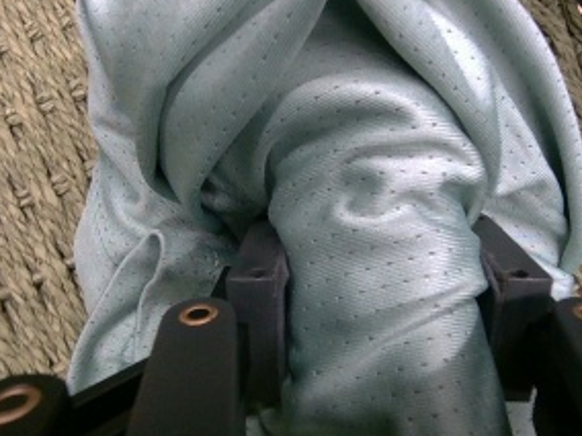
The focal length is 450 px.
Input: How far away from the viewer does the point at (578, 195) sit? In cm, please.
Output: 9.2
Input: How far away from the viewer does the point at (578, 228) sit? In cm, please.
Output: 9.4
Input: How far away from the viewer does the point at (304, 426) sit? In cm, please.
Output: 7.7
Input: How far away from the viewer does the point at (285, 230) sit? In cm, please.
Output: 8.6
